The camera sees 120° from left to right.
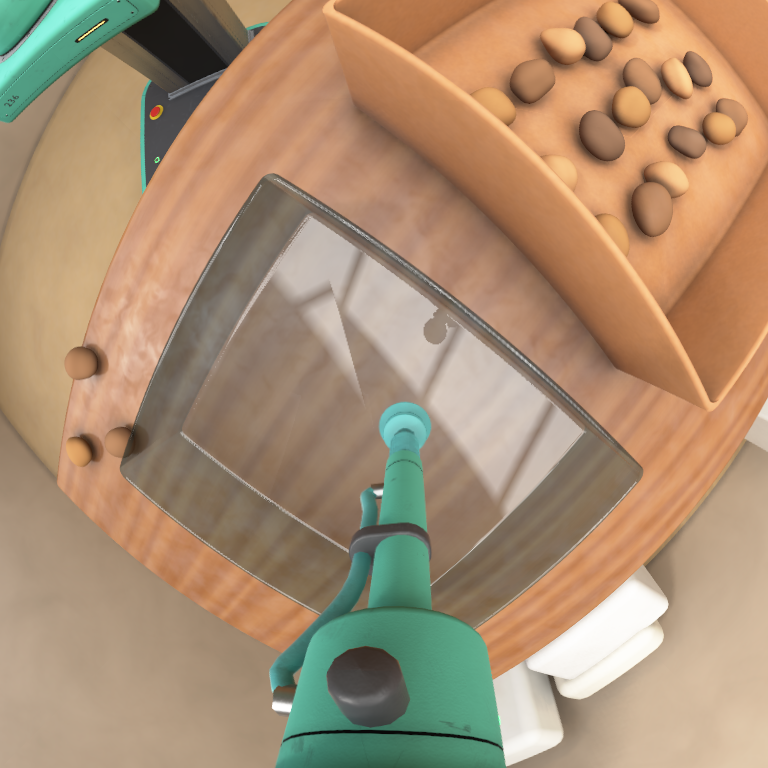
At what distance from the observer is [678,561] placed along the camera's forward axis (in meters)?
1.095

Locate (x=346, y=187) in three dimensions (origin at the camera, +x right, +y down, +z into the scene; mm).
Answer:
(-38, -199, 332)

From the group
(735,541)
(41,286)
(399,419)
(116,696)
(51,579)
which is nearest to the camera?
(399,419)

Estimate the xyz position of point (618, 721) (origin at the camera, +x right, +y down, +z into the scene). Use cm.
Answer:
(93.0, 133.9, 77.8)

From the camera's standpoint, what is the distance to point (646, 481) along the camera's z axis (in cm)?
39.2

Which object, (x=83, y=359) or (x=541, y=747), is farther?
(x=541, y=747)

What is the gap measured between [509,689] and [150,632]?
155.9cm

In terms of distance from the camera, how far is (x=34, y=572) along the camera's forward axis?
89.8 cm

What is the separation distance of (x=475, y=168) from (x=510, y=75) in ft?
0.585

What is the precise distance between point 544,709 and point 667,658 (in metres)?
0.534

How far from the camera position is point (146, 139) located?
701 millimetres

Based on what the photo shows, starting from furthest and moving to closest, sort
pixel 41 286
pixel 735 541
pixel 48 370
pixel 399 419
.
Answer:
pixel 48 370 → pixel 41 286 → pixel 735 541 → pixel 399 419

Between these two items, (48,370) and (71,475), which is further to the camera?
(48,370)

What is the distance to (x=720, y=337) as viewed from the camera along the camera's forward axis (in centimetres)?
23.1

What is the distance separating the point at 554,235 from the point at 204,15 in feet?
2.768

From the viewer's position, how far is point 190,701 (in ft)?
3.120

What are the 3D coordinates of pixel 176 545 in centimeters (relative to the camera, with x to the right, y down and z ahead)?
(-32.2, 25.1, 46.6)

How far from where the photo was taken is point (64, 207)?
3.271 feet

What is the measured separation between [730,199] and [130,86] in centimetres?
185.1

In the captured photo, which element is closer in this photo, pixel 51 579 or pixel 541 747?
pixel 541 747

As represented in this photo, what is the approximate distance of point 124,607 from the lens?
1123mm

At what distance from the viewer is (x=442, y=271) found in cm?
34.8

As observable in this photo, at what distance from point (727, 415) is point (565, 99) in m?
0.472
